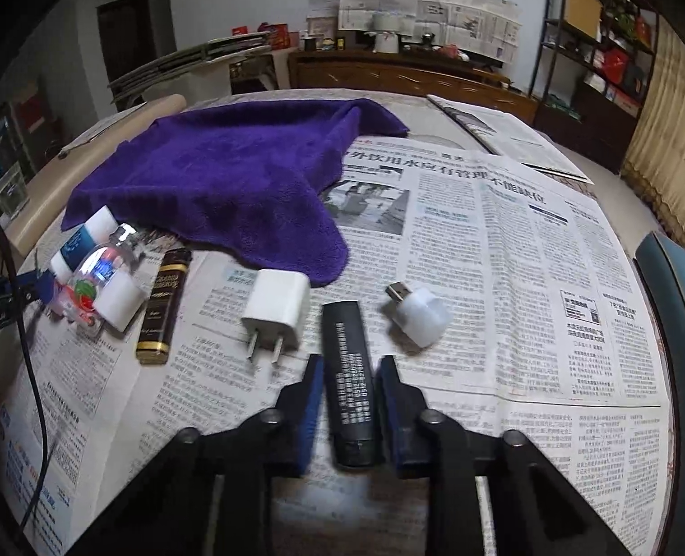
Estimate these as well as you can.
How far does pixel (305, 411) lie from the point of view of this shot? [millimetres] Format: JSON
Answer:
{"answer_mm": 83}
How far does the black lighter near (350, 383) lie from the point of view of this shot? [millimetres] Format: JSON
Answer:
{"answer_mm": 113}
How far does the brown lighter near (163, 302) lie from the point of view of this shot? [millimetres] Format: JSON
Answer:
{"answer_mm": 141}
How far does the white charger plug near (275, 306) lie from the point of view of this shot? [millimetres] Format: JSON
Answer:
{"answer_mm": 121}
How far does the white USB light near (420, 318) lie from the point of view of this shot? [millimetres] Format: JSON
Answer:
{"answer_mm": 123}
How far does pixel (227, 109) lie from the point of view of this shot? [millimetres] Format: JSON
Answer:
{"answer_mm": 313}
